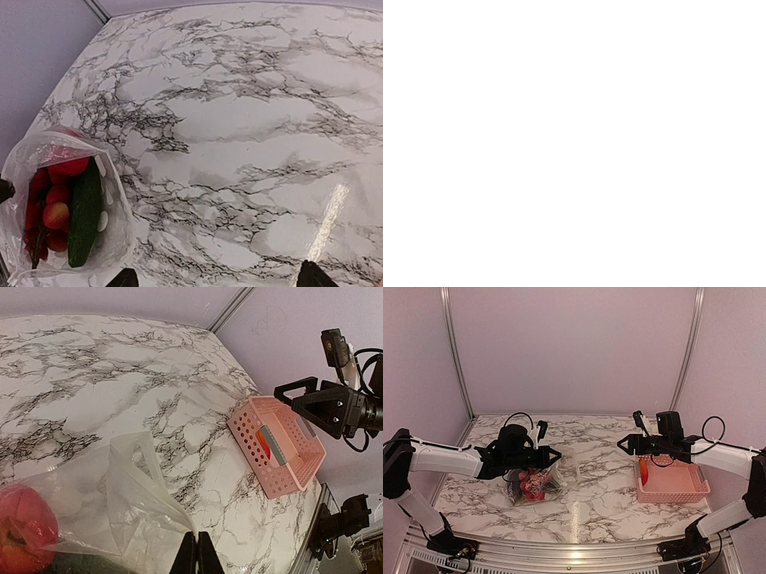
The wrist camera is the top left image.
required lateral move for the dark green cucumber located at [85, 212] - Left.
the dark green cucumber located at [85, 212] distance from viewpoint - 31.6 centimetres.
